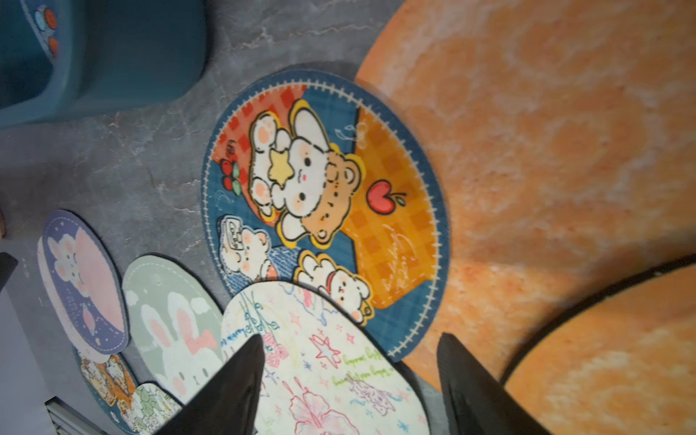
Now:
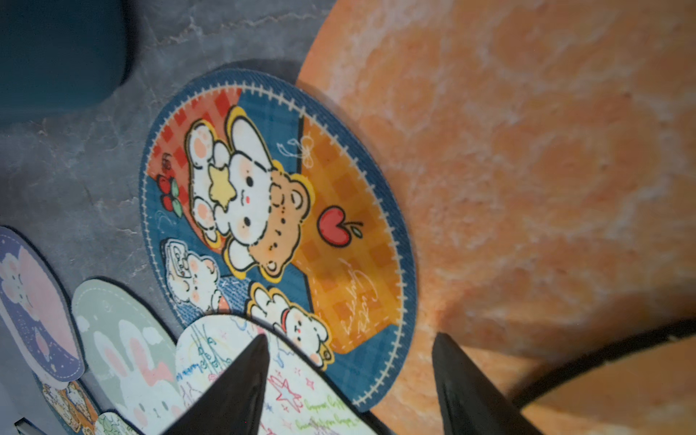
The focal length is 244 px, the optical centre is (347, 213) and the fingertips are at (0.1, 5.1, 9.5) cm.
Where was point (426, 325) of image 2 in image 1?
[456, 280]
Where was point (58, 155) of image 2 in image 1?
[126, 144]
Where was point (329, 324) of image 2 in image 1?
[372, 282]
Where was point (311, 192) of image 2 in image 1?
[363, 169]
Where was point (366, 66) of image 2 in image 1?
[414, 67]
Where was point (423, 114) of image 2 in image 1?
[460, 104]
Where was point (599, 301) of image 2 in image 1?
[601, 252]
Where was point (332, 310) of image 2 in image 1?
[375, 270]
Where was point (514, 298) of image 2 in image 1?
[532, 253]
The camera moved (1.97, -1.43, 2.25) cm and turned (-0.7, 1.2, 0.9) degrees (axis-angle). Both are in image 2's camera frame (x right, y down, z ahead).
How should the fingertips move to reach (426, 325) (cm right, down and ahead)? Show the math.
Match in image 1: (456, 280)
Lens distortion: small
Without the rotation = (456, 280) rotated by (0.7, -1.2, -0.9) degrees = (451, 275)
Disparity in y = 275 - 325 = -50 px
Pixels from centre = 275 - 213 = 62 px
Depth = (focal length · move down - pixels from centre · move ahead) / disparity = (244 · (-1.43) - 62 · 2.25) / (-50) = (-348.92 - 139.5) / (-50) = -488.42 / (-50) = 9.8 cm
Right of the camera ≈ 3.2 cm
Down from the camera ≈ 4.2 cm
From the fingertips = (right, down, depth) - fingertips = (3.2, 4.2, 9.8) - (0.1, 5.1, 9.5) = (3.1, -0.9, 0.3) cm
Would closing now pinch that exact spot? maybe
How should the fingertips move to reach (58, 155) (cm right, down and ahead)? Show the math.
Match in image 1: (126, 144)
Lens distortion: small
Without the rotation = (126, 144) rotated by (0.7, -1.2, -0.9) degrees = (115, 143)
Disparity in x = 115 - 58 = 57 px
Pixels from centre = 115 - 347 = -232 px
Depth = (focal length · move right - pixels from centre · move ahead) / disparity = (244 · 1.97 - (-232) · 2.25) / 57 = (480.68 - (-522)) / 57 = 1002.68 / 57 = 17.6 cm
Right of the camera ≈ -20.9 cm
Down from the camera ≈ -3.9 cm
From the fingertips = (right, down, depth) - fingertips = (-20.9, -3.9, 17.6) - (0.1, 5.1, 9.5) = (-21.0, -9.0, 8.1) cm
Would closing now pinch that exact spot? no
